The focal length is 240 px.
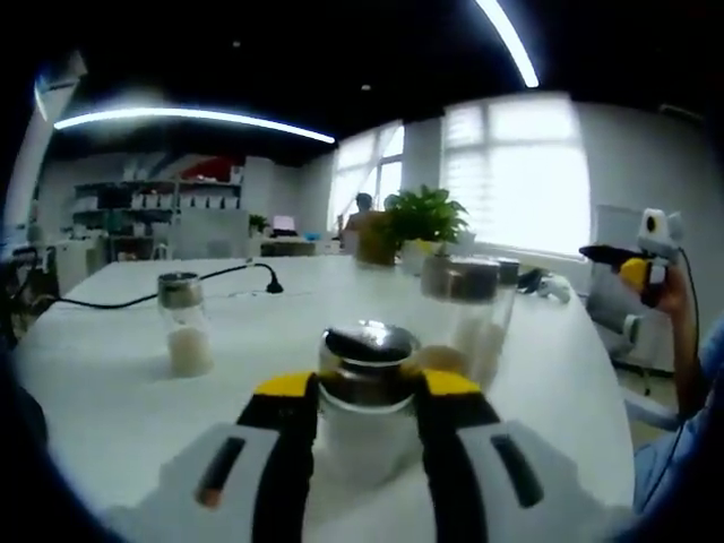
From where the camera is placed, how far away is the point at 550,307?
1.623 ft

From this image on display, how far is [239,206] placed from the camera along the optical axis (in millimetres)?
4287

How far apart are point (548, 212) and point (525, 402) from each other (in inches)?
91.38

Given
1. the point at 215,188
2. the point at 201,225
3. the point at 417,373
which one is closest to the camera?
the point at 417,373

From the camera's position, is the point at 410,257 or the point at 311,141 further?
the point at 311,141

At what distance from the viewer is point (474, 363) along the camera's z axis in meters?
0.148

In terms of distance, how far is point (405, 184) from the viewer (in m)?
3.003

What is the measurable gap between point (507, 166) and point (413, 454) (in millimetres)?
2636

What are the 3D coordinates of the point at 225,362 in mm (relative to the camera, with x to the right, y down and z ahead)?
(-144, 95, 193)

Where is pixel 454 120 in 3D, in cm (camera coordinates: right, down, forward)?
(106.3, -182.2, 236.7)

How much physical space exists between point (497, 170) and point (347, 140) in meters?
2.863

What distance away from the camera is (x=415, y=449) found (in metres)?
0.118

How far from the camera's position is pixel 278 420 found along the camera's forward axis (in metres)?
0.067

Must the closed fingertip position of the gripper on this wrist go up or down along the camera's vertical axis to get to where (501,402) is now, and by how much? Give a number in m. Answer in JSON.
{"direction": "down", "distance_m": 0.072}

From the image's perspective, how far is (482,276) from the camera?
132mm

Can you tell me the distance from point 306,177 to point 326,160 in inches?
31.18

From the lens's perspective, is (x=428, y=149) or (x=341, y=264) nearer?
(x=341, y=264)

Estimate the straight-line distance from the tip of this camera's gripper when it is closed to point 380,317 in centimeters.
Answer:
26.9

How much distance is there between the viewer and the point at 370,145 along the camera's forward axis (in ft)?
11.575

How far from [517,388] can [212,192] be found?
5.250 m

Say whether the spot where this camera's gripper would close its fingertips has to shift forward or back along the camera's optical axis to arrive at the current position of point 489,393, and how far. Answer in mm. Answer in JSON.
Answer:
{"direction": "forward", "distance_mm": 55}

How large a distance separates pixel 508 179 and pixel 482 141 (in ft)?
1.790

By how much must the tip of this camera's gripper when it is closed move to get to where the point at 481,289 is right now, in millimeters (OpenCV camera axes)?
(71, -38, 7)

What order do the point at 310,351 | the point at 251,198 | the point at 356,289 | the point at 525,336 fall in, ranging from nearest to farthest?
the point at 310,351 → the point at 525,336 → the point at 356,289 → the point at 251,198

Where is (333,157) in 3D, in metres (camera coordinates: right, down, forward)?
(-0.684, -2.154, 4.237)

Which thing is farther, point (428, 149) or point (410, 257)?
point (428, 149)

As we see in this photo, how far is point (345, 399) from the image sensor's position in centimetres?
8.5
